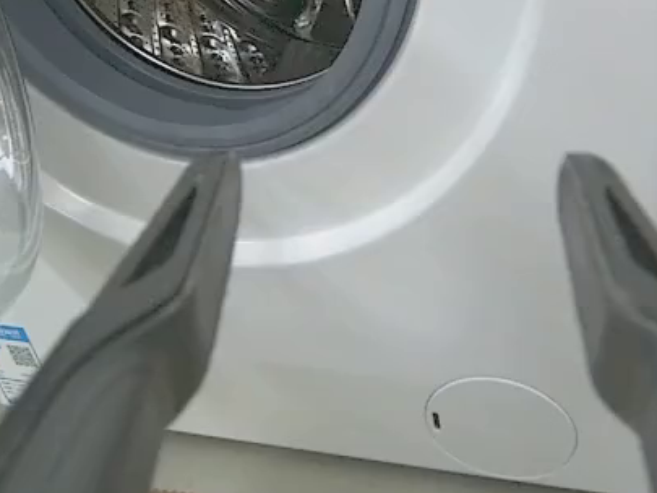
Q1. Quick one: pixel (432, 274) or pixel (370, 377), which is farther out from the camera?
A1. Pixel (370, 377)

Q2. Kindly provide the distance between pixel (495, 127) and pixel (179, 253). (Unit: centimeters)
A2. 38.2 cm

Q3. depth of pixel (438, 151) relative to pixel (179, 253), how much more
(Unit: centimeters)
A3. 39.7 cm

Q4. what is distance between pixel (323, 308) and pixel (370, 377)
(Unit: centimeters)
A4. 7.1 cm

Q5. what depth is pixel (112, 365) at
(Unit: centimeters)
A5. 8.0 cm

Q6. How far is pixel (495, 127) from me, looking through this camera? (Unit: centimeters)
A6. 45.2 cm

